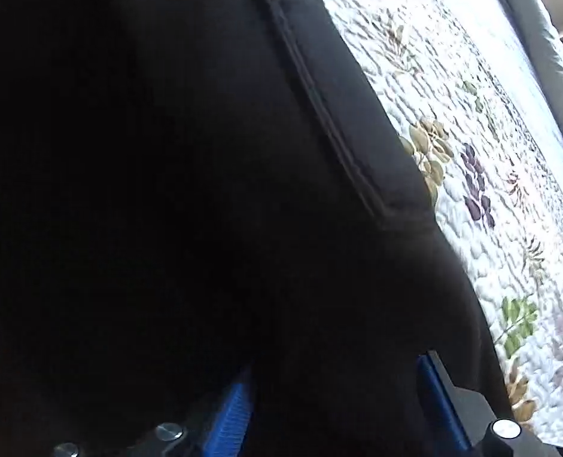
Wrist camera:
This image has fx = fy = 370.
Which one is deeper in the image, pixel (x=550, y=94) or pixel (x=169, y=312)?
pixel (x=550, y=94)
How far does the camera sit from pixel (x=551, y=425) (millimetres)?
281mm
From where this photo was taken, how far away is pixel (x=555, y=132) (millimetres)?
733mm
What is the distance between the camera and pixel (x=554, y=49) (millimetres)?
769mm
From the camera's point of view, is pixel (x=491, y=104) or pixel (x=508, y=344) farther away?
pixel (x=491, y=104)
how far pixel (x=550, y=94) from pixel (x=508, y=344)
Answer in millimetres.
921mm
